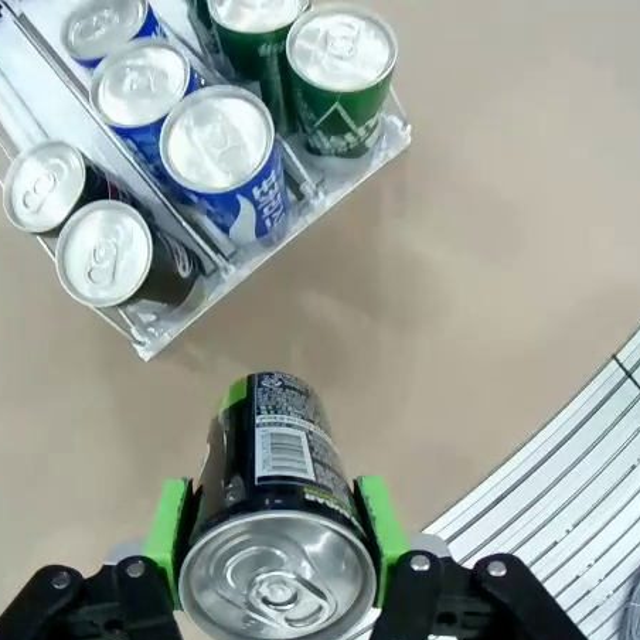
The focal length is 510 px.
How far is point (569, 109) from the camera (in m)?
0.34
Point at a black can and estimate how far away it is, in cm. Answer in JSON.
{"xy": [276, 496], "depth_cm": 11.6}
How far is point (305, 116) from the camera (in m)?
0.26
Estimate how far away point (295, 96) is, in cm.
24.5
